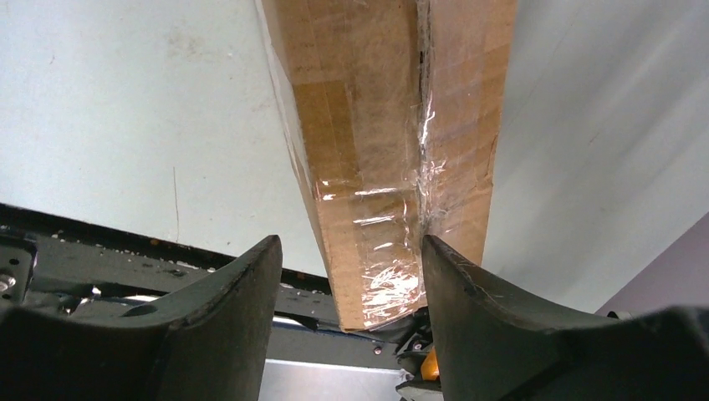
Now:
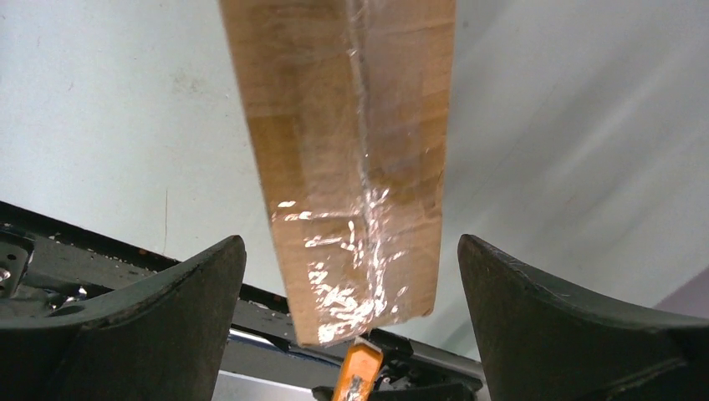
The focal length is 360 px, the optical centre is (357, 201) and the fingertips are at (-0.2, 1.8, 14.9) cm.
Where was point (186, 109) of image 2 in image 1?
[186, 75]
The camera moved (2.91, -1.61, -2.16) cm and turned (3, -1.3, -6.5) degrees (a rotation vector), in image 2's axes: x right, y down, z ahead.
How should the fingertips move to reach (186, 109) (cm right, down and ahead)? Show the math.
Match in image 1: (186, 75)
Lens distortion: small
Without the rotation = (186, 75) rotated by (-3, 1.3, 6.5) degrees = (213, 79)
Shift in y = 79 - 109 = -30 px
Pixels from centre = 79 - 201 = -122 px
Depth = (focal length · move down - pixels from centre · move ahead) / shift = (360 · (-1.61) - (-122) · (-2.16)) / (-30) = (-579.6 - 263.52) / (-30) = -843.12 / (-30) = 28.1 cm
Right of the camera = (x - centre x) · depth / focal length = (186 - 357) · 28.1 / 360 = -13.3 cm
Down from the camera = (y - centre y) · depth / focal length = (109 - 201) · 28.1 / 360 = -7.2 cm
Offset = (right, down, depth) - fingertips = (-13.3, -7.2, 28.1) - (-0.2, 1.8, 14.9) = (-13.1, -9.0, 13.2) cm
Between the fingers? no
